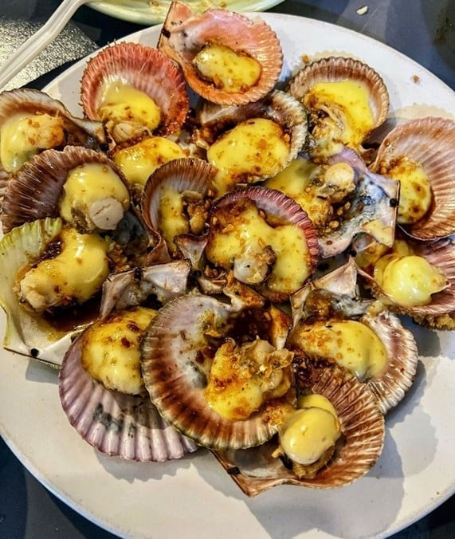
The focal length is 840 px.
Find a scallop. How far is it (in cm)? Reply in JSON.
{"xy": [115, 405], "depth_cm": 36.0}
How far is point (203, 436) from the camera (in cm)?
33.8
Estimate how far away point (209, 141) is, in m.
0.400
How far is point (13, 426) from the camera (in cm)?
36.1
